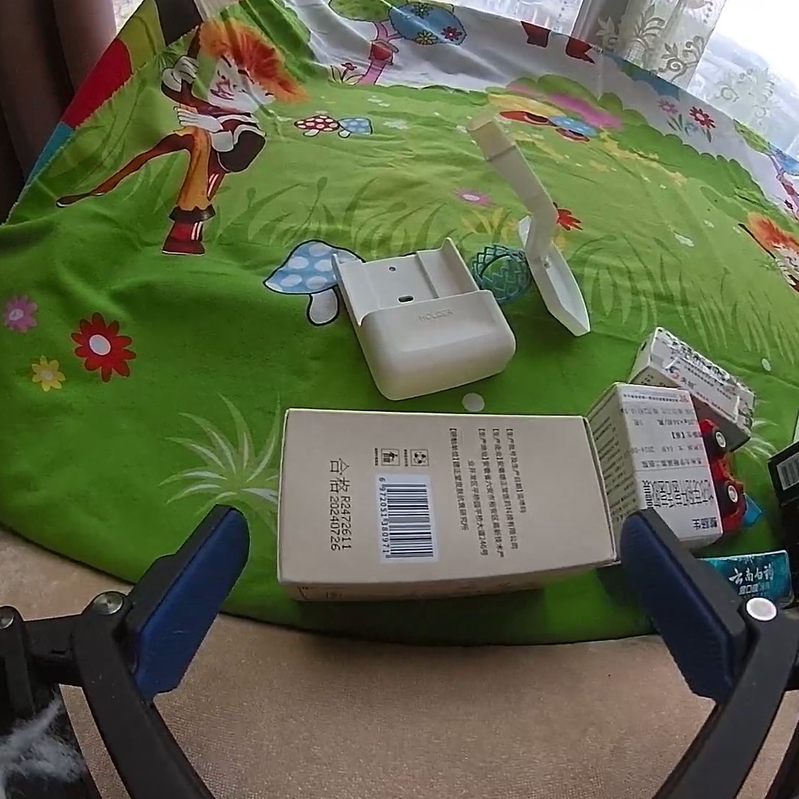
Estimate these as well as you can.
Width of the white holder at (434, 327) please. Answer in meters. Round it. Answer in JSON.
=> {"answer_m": 0.06}
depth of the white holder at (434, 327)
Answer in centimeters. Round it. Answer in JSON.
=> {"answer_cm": 18}
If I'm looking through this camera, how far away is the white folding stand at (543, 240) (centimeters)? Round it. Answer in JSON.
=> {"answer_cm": 20}
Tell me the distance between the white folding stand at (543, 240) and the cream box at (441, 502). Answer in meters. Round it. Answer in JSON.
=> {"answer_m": 0.14}
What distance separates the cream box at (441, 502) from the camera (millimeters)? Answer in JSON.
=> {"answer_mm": 115}
